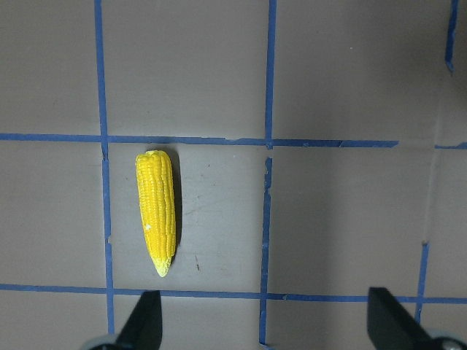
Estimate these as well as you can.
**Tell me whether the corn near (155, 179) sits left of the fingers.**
yes

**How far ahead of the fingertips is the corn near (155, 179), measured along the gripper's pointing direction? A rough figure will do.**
0.30 metres

